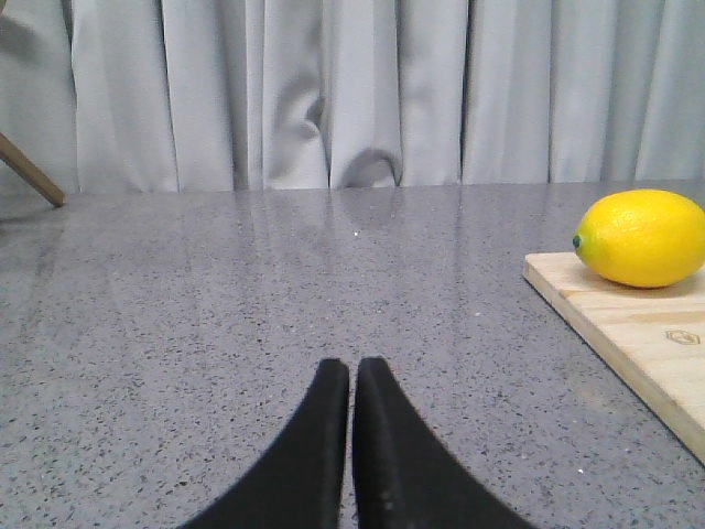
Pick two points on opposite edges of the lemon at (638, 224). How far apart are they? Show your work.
Actual span ≈ 6.3 cm
Opposite edges: (638, 190), (638, 287)
Span in pixels = 287 − 190 = 97 px
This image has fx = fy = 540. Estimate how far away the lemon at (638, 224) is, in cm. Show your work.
Depth = focal length × actual span ÷ span in pixels = 540 × 6.3 ÷ 97 = 35.1 cm
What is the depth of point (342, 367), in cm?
10.8
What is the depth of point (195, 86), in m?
0.68
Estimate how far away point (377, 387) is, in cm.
9.8
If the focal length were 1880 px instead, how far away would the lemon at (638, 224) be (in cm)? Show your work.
Depth = focal length × actual span ÷ span in pixels = 1880 × 6.3 ÷ 97 = 122.1 cm
